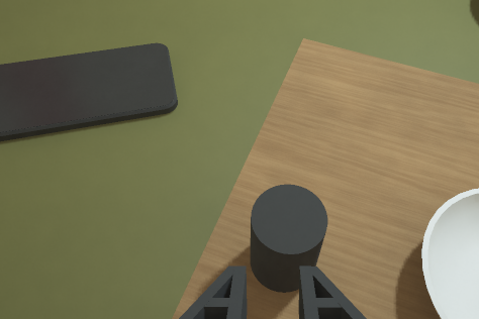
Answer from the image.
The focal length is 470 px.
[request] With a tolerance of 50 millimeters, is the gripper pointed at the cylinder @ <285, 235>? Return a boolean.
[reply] true
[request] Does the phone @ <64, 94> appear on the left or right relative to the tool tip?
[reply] left
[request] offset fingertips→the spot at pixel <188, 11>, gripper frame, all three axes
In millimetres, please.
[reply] left 73 millimeters / up 48 millimeters / forward 300 millimeters
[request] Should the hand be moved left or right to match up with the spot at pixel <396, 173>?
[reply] right
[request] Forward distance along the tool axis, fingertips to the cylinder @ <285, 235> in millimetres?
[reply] 82 millimeters
